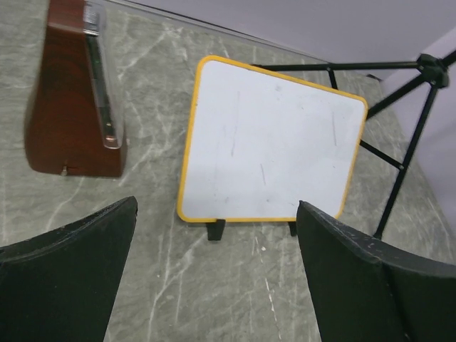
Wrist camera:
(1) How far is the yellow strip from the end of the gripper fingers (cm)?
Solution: about 23.6 centimetres
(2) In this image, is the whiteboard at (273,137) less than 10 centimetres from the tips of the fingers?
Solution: no
